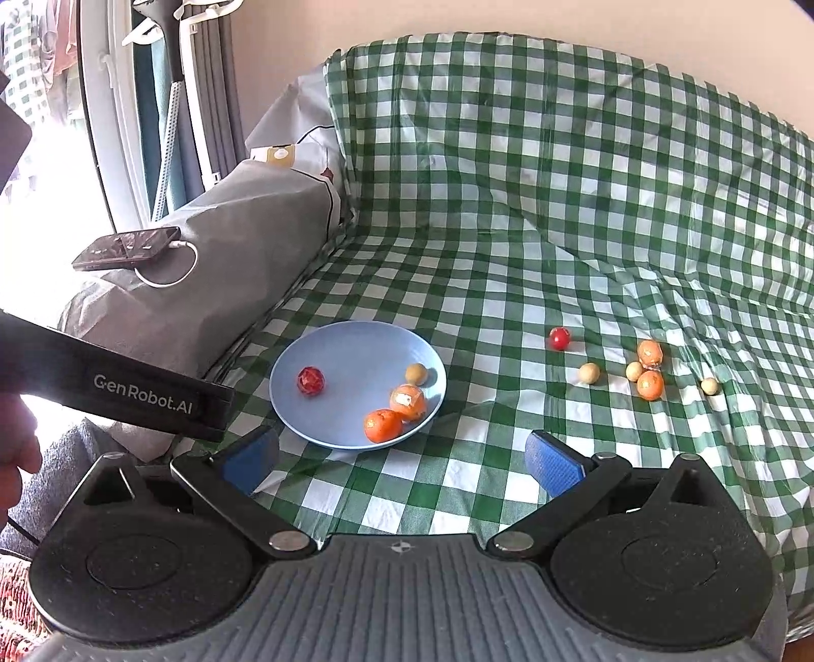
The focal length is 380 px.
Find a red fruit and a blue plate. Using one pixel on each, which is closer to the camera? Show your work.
Red fruit: at (309, 380), depth ≈ 40.8 cm
Blue plate: at (362, 359), depth ≈ 46.6 cm
Compare the depths: 40.8 < 46.6
Closer: red fruit
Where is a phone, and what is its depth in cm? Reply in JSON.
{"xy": [122, 249], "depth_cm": 36.3}
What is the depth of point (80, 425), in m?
0.254
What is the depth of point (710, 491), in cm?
6.2
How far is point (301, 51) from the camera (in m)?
0.771
